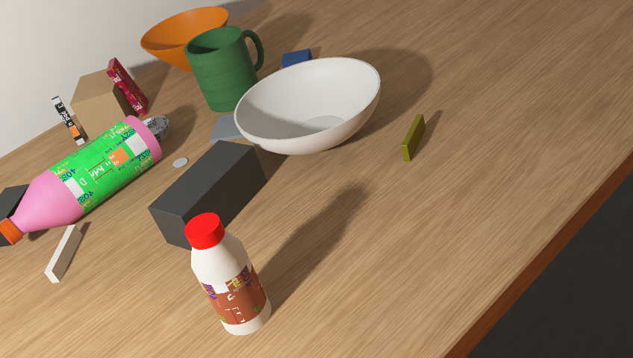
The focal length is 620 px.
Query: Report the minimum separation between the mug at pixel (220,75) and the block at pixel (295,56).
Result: about 2.6 centimeters
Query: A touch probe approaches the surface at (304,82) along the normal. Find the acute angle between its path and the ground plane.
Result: about 37°
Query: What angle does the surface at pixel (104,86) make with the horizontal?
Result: about 0°
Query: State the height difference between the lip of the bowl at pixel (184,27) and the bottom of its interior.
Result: about 6.4 centimeters
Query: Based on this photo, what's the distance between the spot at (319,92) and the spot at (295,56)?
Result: about 13.9 centimeters
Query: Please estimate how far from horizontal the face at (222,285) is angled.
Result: about 90°
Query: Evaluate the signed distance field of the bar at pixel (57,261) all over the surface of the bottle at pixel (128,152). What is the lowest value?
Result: about 0.9 centimeters
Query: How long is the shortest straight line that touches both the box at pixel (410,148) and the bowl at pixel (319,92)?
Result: about 4.6 centimeters
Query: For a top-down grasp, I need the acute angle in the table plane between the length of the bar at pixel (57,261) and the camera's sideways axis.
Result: about 88°
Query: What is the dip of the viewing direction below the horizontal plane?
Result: about 36°
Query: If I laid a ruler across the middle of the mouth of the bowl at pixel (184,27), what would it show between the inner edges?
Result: about 14.7 centimeters
